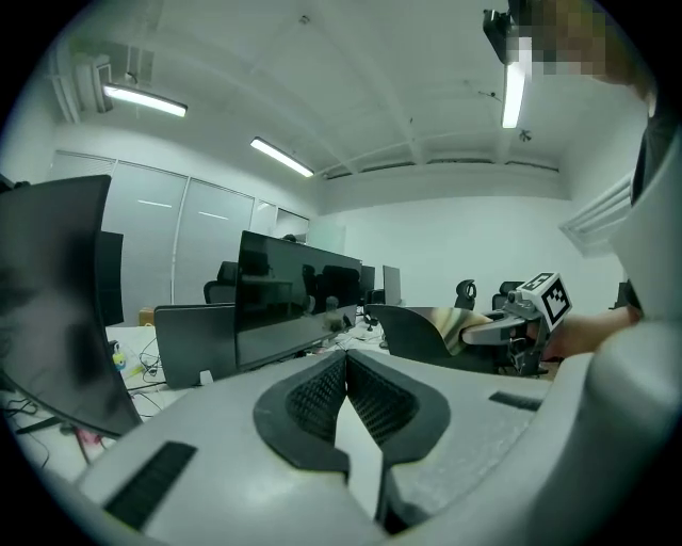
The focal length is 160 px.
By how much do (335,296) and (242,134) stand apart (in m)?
3.473

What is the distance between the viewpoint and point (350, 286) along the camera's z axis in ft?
2.563

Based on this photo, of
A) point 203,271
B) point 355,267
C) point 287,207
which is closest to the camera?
point 355,267

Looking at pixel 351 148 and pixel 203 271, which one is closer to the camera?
pixel 203 271

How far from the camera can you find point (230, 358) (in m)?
0.429

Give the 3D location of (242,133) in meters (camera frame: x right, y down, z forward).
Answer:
(-1.826, -2.505, 2.127)

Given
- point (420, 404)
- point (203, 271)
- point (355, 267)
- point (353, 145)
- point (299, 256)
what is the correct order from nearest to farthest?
point (420, 404) → point (299, 256) → point (355, 267) → point (203, 271) → point (353, 145)

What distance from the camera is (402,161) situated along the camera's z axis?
2.930m

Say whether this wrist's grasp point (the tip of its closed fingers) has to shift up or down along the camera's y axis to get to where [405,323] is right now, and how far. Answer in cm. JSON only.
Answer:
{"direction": "down", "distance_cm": 3.7}

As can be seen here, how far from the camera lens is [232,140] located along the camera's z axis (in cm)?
203.8

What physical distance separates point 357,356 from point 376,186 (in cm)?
370.7

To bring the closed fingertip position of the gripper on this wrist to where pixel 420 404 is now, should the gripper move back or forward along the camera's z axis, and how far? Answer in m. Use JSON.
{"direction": "back", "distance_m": 0.060}

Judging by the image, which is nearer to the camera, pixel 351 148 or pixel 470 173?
pixel 470 173

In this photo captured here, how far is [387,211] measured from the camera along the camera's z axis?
3.003 meters

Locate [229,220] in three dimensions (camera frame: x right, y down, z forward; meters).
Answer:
(-1.890, -0.846, 2.318)

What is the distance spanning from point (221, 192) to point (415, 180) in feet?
11.456

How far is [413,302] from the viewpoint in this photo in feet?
8.467

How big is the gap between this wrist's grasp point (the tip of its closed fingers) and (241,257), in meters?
0.358

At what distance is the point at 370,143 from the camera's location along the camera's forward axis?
2.587 meters

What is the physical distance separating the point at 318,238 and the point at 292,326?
133.75 inches

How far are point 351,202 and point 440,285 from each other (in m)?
2.562

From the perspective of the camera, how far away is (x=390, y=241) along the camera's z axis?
9.573 feet

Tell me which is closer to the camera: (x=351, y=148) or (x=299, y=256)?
(x=299, y=256)

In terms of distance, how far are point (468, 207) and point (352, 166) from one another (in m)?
2.565

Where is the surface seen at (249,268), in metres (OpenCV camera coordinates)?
(-0.231, -0.006, 0.371)

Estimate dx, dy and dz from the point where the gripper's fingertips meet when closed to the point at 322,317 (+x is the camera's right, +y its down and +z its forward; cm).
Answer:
(-8.7, 13.3, 51.4)

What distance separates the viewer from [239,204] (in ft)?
7.916
